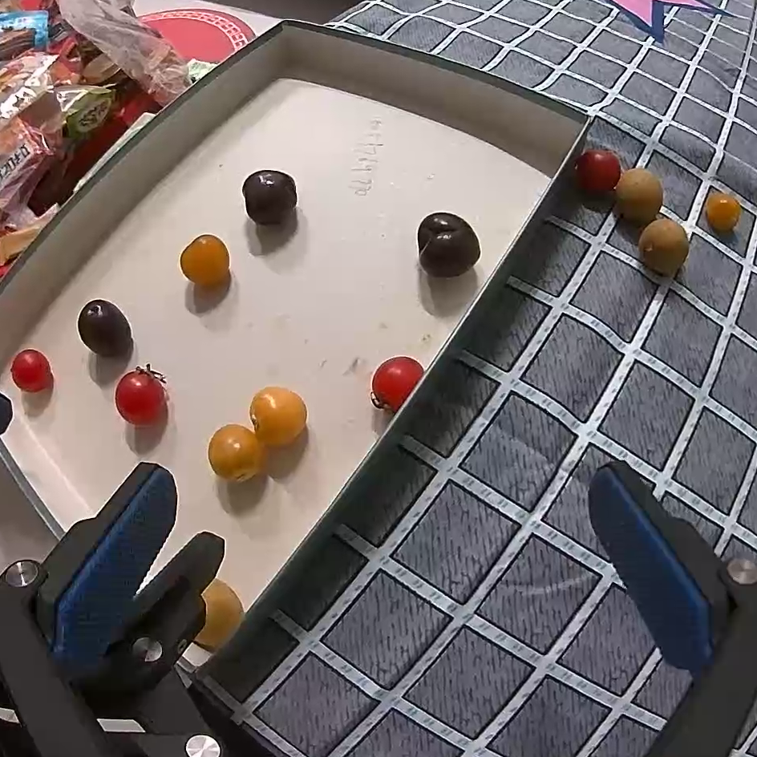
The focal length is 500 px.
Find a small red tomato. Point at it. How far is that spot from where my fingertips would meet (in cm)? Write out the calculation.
Where the fingertips would meet: at (383, 463), depth ≈ 12.9 cm
Small red tomato: at (399, 374), depth ≈ 18.3 cm
Ahead = object depth − fingertip depth = 18.3 − 12.9 = 5.4 cm
Right of the fingertips ≈ 0.6 cm
Down from the fingertips ≈ -1.9 cm
Total distance = √(ahead² + right² + down²) = √(5.4² + 0.6² + (-1.9)²) = 5.8 cm
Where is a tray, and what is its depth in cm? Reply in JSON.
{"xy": [386, 135], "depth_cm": 26.1}
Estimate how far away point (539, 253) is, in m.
0.22
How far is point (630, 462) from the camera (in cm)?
17.5
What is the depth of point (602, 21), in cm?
31.2
